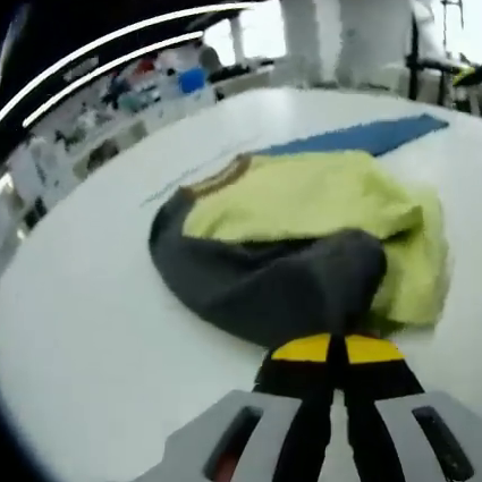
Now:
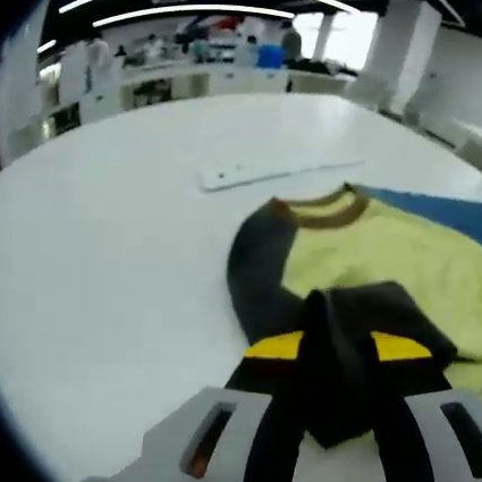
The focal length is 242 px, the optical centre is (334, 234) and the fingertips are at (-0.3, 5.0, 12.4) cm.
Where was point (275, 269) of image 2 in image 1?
[179, 229]
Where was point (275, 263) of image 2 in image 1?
[180, 226]
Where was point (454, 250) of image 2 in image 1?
[330, 164]
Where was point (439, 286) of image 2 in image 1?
[316, 196]
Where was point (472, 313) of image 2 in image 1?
[343, 206]
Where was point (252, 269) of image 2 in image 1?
[162, 235]
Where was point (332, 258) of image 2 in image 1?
[224, 207]
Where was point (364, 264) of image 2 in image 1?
[250, 202]
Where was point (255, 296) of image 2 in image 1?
[172, 255]
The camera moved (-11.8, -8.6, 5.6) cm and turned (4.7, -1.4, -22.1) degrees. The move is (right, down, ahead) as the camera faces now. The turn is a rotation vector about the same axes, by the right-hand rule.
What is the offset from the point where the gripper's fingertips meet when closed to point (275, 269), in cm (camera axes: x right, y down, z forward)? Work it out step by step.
In image 1: (179, 229)
Lens distortion: too large to triangulate
Estimated depth ~ 20.2 cm
Right of the camera ~ -5.1 cm
Down from the camera ~ 3.0 cm
From the fingertips = (right, down, depth) - fingertips = (-5.1, 3.0, 20.2) - (-0.3, 5.0, 12.4) = (-4.8, -2.0, 7.8) cm
Is that point where the fingertips would close? no
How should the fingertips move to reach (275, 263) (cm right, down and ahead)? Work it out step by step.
In image 1: (180, 226)
Lens distortion: too large to triangulate
Estimated depth ~ 20.8 cm
Right of the camera ~ -5.3 cm
Down from the camera ~ 2.6 cm
From the fingertips = (right, down, depth) - fingertips = (-5.3, 2.6, 20.8) - (-0.3, 5.0, 12.4) = (-5.0, -2.4, 8.4) cm
Is that point where the fingertips would close? no
